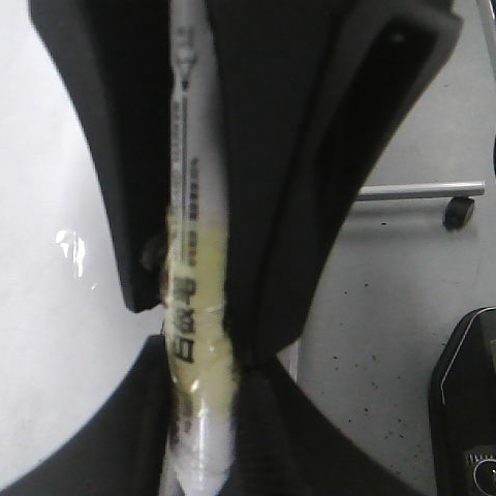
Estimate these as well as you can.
- gap fingertips the marker at x=192, y=206: 4.9 centimetres.
